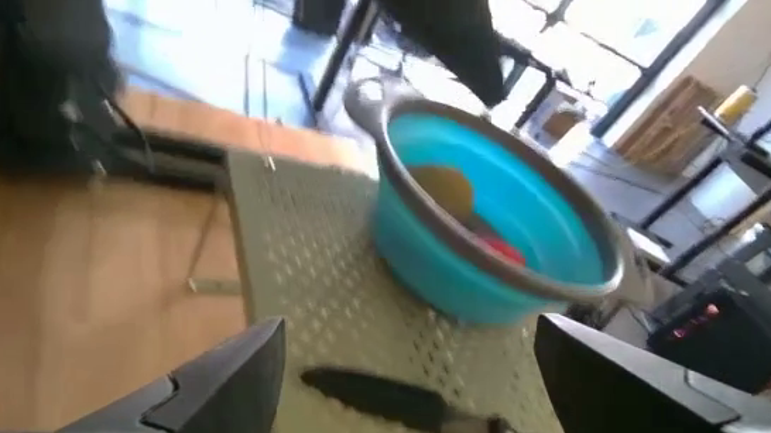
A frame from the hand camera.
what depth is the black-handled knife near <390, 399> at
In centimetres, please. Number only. 24
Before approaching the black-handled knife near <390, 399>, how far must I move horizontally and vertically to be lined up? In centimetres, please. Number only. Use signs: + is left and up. (0, -10)
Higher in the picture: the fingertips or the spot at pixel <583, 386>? the fingertips
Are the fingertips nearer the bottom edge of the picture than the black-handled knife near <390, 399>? no
